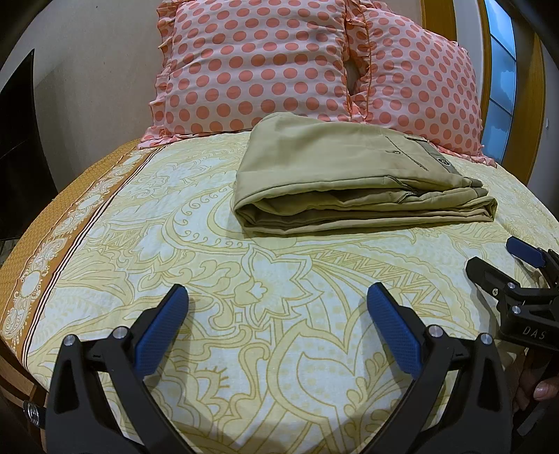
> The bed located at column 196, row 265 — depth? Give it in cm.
Around 14.1 cm.
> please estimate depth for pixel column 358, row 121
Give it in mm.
Around 412 mm.
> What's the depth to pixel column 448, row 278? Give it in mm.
Approximately 125 mm.
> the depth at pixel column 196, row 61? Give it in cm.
Estimated at 33.7 cm.
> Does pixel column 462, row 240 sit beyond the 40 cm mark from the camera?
no
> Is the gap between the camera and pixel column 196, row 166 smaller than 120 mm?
no
